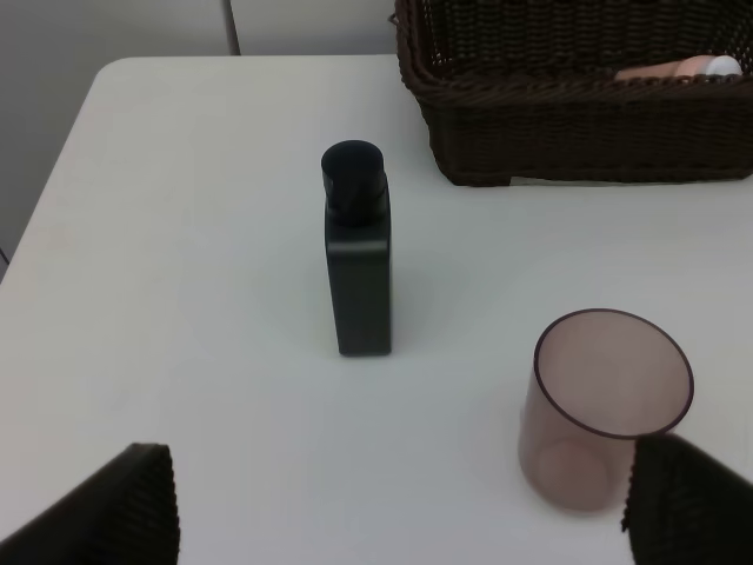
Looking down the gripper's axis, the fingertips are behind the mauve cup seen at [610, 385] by 20 centimetres.
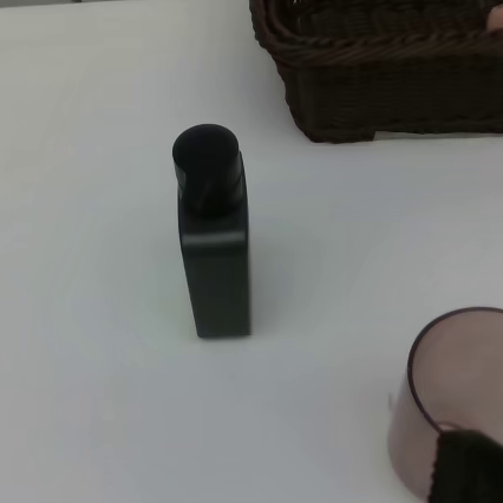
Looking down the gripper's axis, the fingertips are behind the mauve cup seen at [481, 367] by 19 centimetres.
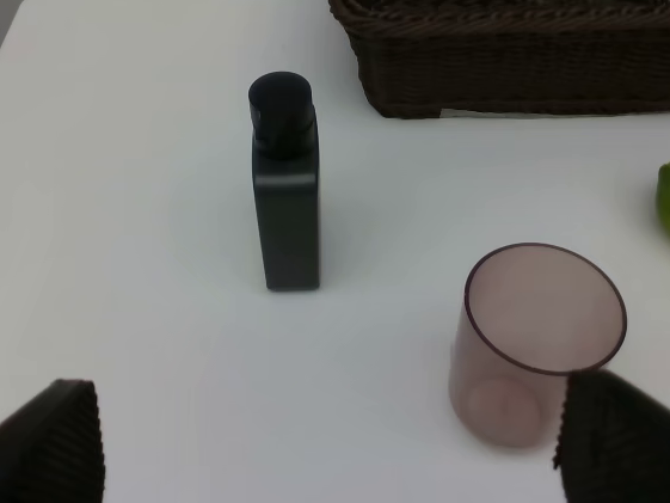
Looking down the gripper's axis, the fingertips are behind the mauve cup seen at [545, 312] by 20 centimetres.
